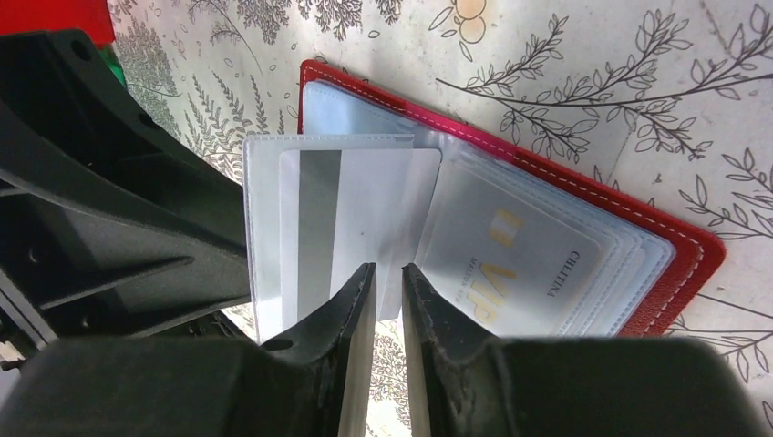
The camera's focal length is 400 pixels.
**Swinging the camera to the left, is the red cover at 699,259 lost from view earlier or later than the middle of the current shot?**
earlier

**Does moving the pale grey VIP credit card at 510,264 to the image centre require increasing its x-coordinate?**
no

